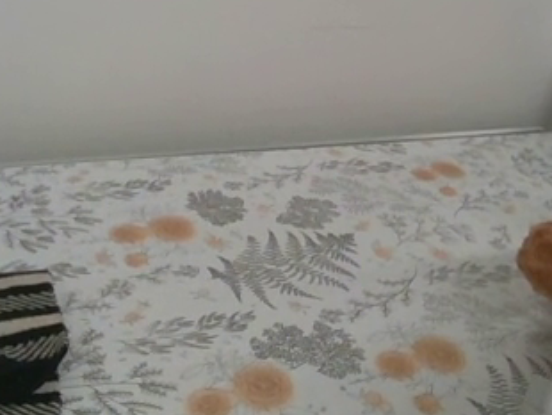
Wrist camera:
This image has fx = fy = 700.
[request] Work out whether pixel (0, 15) or pixel (214, 323) is the more distant one.
[reply] Pixel (0, 15).
[request] Of the two, pixel (487, 209) and pixel (6, 312), which one is farther back?
[reply] Pixel (487, 209).
[request] Pixel (168, 114) or pixel (59, 328): which one is nearer the camera?
[reply] Pixel (59, 328).
[request] Can you estimate how far pixel (243, 171) is from pixel (6, 312)?
[reply] Approximately 0.318 m.
